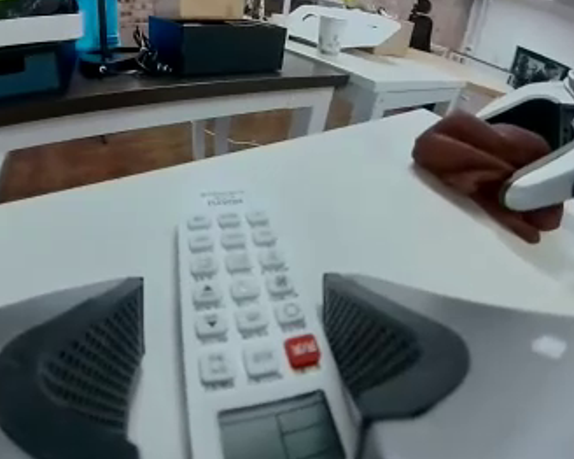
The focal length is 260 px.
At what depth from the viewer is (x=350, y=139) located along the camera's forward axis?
254 mm

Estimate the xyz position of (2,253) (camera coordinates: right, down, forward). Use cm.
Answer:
(-14.2, 2.4, 9.3)

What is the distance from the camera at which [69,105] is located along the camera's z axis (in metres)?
0.233

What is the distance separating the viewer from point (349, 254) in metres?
0.154

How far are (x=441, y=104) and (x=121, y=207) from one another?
1.010 meters

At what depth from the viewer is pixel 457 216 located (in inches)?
7.91

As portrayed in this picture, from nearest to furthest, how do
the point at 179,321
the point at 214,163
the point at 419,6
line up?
the point at 179,321 → the point at 214,163 → the point at 419,6

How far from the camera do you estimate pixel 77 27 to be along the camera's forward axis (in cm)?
18.8

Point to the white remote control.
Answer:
[231,277]

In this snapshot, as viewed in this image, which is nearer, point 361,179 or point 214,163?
point 214,163

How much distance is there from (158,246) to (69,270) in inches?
1.82

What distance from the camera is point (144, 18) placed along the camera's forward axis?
153.6 centimetres

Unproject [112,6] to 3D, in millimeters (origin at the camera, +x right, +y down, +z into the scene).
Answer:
(-367, -471, 354)

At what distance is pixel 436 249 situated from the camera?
0.171m

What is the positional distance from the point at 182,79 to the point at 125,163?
1215mm

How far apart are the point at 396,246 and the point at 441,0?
6.385 metres

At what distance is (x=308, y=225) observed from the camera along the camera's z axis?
6.42 inches

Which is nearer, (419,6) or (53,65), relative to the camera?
(53,65)
